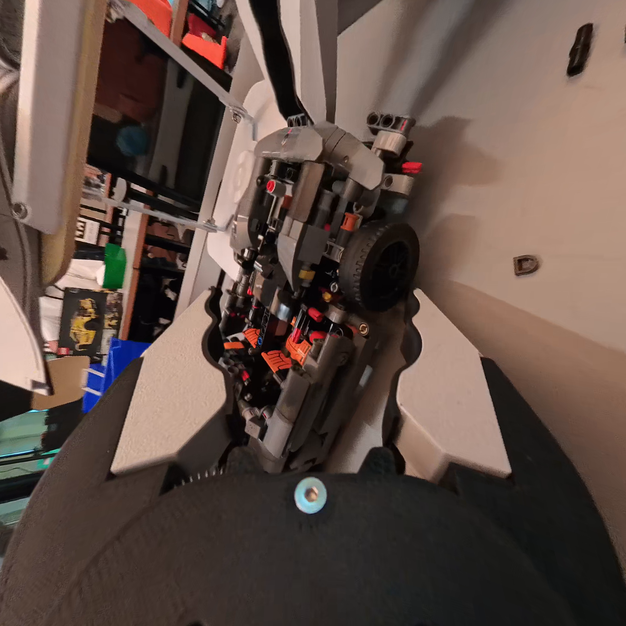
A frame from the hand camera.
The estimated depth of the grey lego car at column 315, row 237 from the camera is 12 cm.
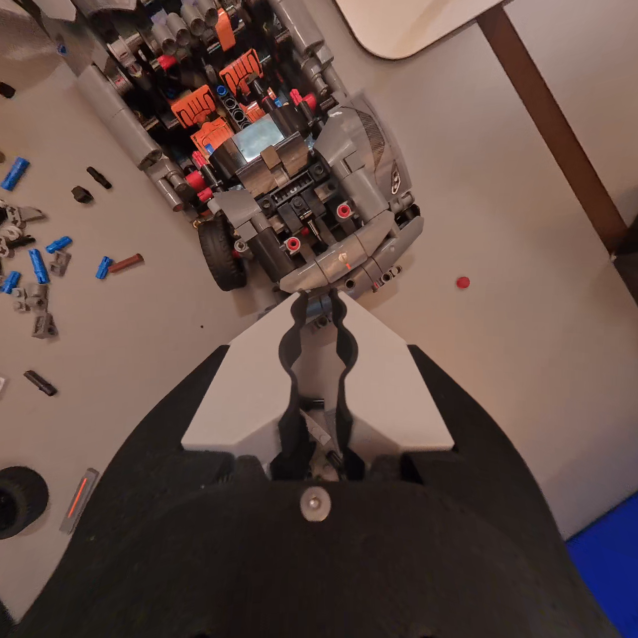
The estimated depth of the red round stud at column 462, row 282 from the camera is 19 cm.
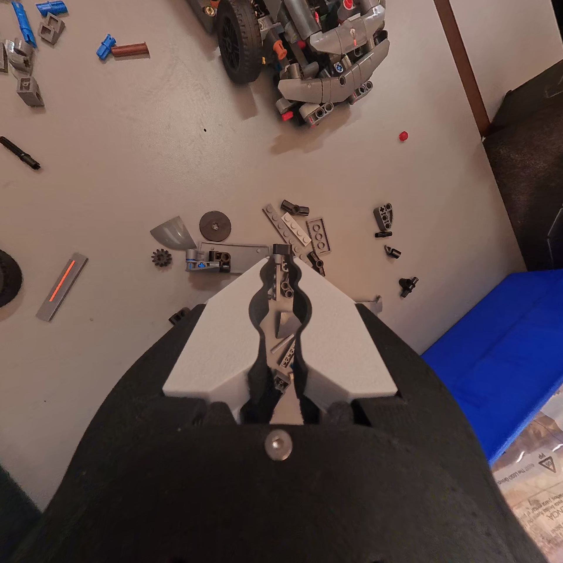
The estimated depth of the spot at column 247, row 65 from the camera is 16 cm.
